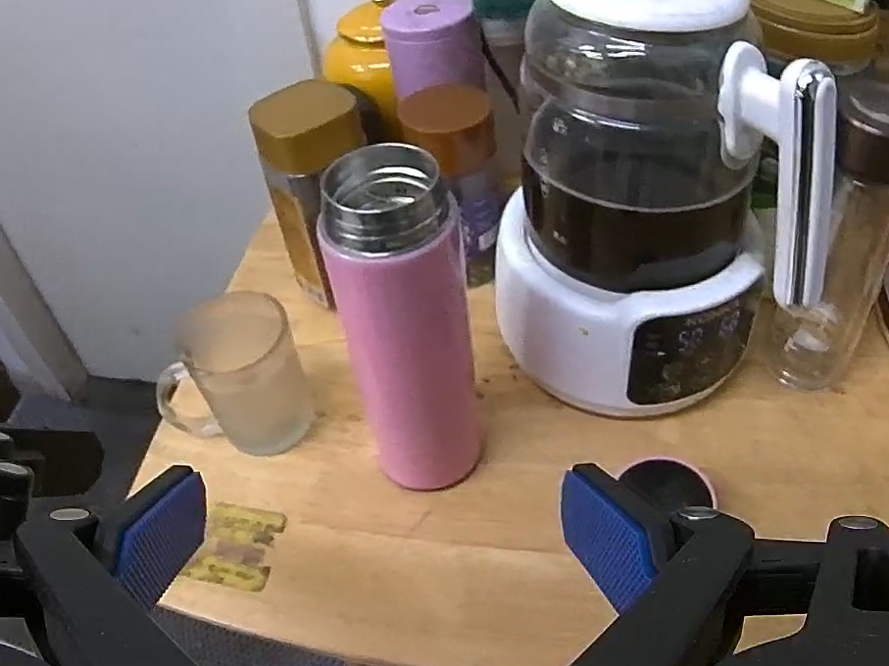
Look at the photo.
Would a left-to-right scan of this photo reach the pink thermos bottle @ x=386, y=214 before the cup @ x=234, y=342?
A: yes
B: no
B
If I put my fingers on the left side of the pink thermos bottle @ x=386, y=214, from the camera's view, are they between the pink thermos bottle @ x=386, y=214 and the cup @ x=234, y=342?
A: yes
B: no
A
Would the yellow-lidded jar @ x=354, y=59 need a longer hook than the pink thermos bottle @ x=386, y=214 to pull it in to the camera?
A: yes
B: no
A
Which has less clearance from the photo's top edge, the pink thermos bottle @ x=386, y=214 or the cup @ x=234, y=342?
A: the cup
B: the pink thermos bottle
B
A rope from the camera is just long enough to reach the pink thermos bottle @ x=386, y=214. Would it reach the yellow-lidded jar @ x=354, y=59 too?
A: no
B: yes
A
